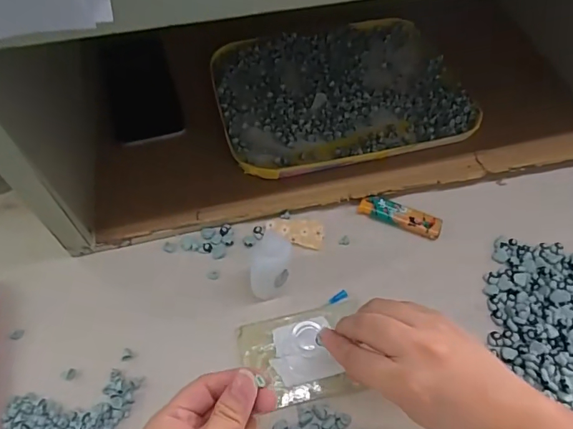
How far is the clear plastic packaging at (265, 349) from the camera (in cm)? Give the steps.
Edge pixels: (237, 335), (357, 308)
True size: about 9.9 cm
Size in the image = sqrt((357 - 237)^2 + (335 - 308)^2) = 123 px
Focal length: about 430 px
Depth = focal length * true size / size in the image = 430 * 9.9 / 123 = 34.6 cm
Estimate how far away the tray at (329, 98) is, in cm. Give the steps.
Edge pixels: (225, 137), (465, 89)
True size: about 27.5 cm
Size in the image = sqrt((465 - 225)^2 + (137 - 89)^2) = 245 px
Depth = focal length * true size / size in the image = 430 * 27.5 / 245 = 48.3 cm
